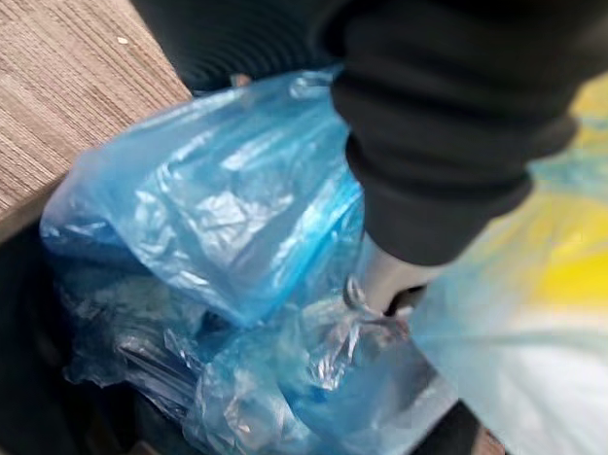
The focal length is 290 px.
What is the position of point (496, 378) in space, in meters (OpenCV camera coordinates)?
(0.083, 0.065, 0.124)

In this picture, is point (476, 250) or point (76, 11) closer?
point (476, 250)

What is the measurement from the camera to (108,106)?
490 millimetres

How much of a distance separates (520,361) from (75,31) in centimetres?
69.3

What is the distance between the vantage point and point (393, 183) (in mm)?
62

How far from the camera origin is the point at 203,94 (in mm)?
93

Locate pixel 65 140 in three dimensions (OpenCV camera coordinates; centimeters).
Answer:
(-35.4, -12.9, 45.1)

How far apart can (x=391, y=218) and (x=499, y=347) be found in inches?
3.98

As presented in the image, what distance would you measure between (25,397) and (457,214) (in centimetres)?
19.0

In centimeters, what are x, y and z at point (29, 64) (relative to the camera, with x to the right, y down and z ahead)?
(-40.4, -24.0, 44.4)

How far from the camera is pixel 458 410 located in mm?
178

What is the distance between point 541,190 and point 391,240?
12.9 centimetres

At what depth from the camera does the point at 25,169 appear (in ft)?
1.376

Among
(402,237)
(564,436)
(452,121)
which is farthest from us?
(564,436)

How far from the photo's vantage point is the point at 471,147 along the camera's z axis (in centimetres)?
5.1

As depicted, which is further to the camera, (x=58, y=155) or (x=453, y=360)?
(x=58, y=155)

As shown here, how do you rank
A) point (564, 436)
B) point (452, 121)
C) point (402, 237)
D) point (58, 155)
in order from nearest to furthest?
point (452, 121)
point (402, 237)
point (564, 436)
point (58, 155)

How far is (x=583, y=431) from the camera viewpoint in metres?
0.149

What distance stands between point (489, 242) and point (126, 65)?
2.011 feet

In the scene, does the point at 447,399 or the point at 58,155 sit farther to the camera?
the point at 58,155

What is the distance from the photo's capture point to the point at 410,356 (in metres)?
0.151

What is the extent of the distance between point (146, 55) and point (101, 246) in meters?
0.546

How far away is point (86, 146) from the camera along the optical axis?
0.463 metres
